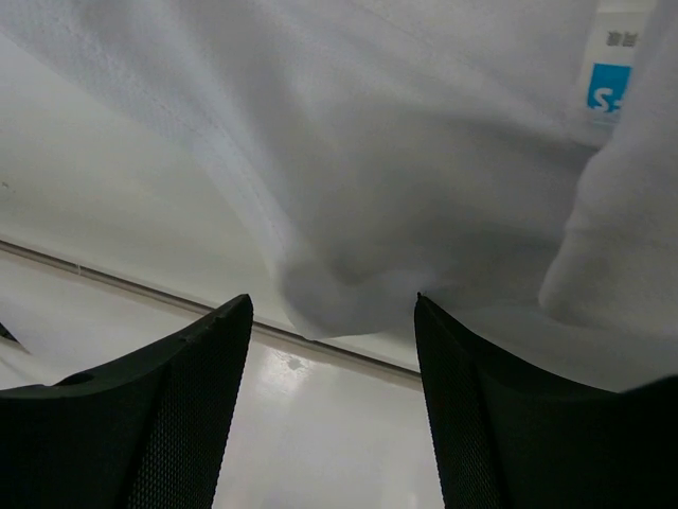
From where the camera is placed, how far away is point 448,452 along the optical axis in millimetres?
96

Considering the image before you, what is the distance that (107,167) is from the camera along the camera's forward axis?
0.530ft

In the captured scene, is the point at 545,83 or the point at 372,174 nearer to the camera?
the point at 545,83

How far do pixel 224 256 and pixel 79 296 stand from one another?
0.116 metres

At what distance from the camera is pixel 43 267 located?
0.224 m

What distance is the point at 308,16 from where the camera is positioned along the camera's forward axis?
0.335 ft

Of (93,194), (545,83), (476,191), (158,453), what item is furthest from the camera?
(93,194)

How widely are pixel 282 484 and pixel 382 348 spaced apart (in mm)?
221

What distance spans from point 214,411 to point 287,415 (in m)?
0.149

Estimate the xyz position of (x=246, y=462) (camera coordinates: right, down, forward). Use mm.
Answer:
(-81, 166, 325)

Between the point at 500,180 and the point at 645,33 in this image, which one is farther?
the point at 500,180

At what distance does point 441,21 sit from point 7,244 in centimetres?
25.5

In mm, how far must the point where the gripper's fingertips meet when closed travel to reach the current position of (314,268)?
18

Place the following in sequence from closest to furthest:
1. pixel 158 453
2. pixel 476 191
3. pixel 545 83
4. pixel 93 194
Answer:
pixel 158 453 < pixel 545 83 < pixel 476 191 < pixel 93 194

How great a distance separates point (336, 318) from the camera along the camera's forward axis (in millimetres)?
175

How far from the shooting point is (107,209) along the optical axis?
0.587 ft

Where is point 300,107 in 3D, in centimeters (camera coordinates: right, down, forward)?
(-1.4, -4.1, 11.9)

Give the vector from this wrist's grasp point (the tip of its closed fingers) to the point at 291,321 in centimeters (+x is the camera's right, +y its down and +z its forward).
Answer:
(-1.9, 1.2, 3.6)

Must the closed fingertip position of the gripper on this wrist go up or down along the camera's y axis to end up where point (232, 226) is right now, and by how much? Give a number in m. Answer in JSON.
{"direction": "up", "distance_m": 0.029}

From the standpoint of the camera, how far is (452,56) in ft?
0.323

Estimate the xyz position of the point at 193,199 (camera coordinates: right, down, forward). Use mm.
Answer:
(-59, -20, 157)

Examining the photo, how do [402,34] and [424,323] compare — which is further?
[424,323]

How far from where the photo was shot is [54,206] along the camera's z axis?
0.190 meters

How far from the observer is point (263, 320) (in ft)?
0.639

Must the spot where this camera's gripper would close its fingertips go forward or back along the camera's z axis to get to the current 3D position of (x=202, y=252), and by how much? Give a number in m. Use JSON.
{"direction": "forward", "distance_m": 0.028}

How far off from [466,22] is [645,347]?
0.118 metres

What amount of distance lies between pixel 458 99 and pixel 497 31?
1.7cm
